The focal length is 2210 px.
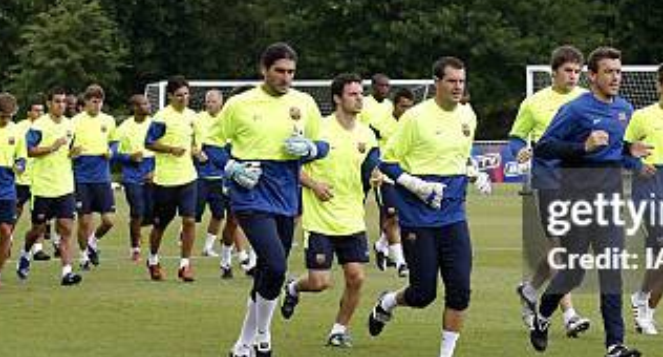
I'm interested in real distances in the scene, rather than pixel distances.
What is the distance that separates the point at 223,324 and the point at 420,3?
48207 millimetres

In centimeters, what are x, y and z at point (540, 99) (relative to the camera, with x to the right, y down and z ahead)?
(183, -69, 1933)

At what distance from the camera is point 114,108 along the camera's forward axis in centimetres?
7865

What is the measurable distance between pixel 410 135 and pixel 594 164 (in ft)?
4.62

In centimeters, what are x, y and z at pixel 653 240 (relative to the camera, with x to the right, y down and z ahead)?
(264, 51, 1805)

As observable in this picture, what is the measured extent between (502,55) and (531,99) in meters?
47.2

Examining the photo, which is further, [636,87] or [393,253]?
[636,87]

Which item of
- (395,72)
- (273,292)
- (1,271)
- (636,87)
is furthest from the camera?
(395,72)

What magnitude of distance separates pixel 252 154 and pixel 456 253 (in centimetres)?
161

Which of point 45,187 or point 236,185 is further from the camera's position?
point 45,187

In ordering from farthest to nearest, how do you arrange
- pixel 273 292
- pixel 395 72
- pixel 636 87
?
pixel 395 72
pixel 636 87
pixel 273 292

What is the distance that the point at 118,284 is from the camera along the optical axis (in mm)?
24858

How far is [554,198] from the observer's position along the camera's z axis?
16.7 metres

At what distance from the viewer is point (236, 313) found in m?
20.8

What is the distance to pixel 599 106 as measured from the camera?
15841 mm

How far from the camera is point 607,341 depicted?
1559 cm

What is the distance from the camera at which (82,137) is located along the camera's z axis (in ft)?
90.6

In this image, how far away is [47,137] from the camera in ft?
85.0

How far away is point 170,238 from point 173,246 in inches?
97.9

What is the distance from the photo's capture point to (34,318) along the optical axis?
801 inches

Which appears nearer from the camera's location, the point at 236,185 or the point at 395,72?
the point at 236,185

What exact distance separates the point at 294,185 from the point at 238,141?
513 mm

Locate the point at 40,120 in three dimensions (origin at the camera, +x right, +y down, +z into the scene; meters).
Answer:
(-3.44, -0.68, 26.28)
